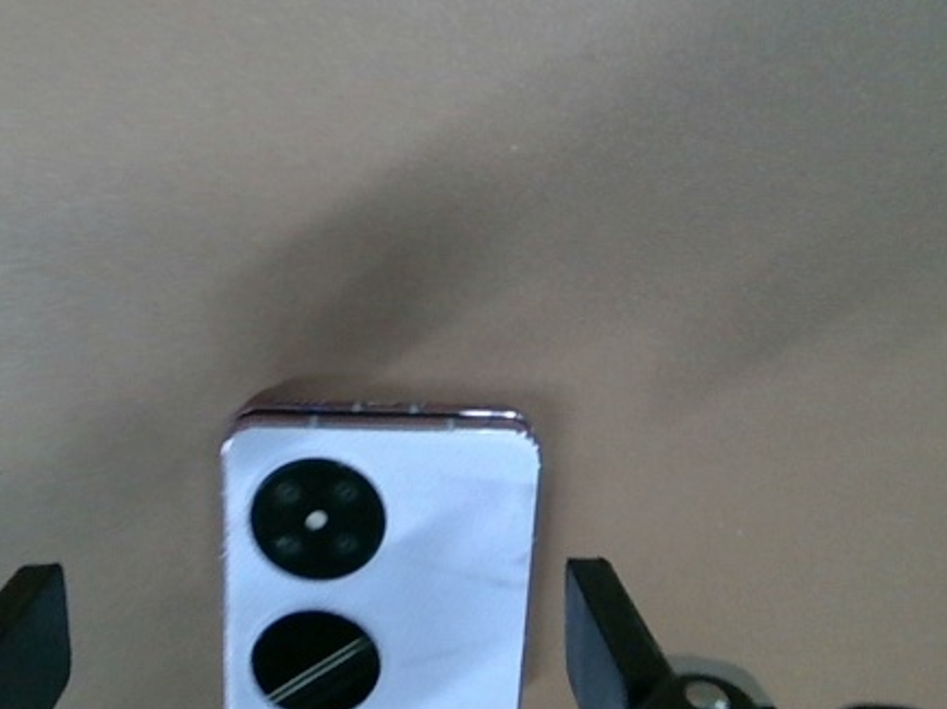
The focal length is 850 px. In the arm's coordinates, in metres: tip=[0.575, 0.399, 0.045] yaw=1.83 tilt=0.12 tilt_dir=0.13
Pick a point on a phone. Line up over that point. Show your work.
Phone: at (379, 517)
Spot straight below the gripper: (325, 503)
Offset right in the picture ≈ 0.012 m
Offset up in the picture ≈ -0.004 m
Picture right, in the arm's axes = (cos(yaw), sin(yaw)) = (cos(1.83), sin(1.83)) = (-0.256, 0.967)
Picture up, in the arm's axes = (-sin(yaw), cos(yaw)) = (-0.967, -0.256)
Move = offset right × picture right + offset up × picture up = 0.012 × (-0.256, 0.967) + (-0.004) × (-0.967, -0.256) = (0.001, 0.013) m
New position = tip + move = (0.575, 0.399) + (0.001, 0.013) = (0.576, 0.412) m
Distance to move = √(0.001² + 0.013²) = 0.013 m
Lined up before moving (within 0.02 m)? 0.013 < 0.02, so yes
